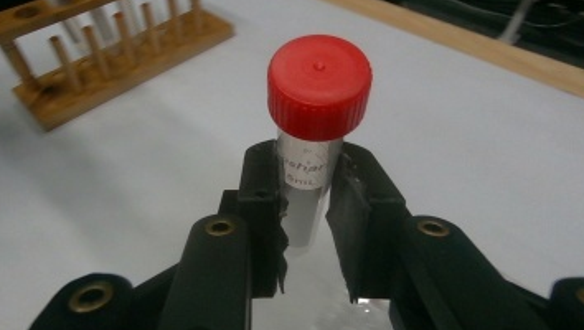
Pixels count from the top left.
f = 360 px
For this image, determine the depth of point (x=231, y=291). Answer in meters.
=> ~0.054 m
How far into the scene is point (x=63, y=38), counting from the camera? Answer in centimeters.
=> ~41.8 cm
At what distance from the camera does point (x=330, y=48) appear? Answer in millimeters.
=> ~61 mm
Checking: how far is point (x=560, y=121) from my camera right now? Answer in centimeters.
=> ~36.1 cm
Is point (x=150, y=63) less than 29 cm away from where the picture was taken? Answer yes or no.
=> no
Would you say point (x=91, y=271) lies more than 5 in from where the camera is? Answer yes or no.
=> yes
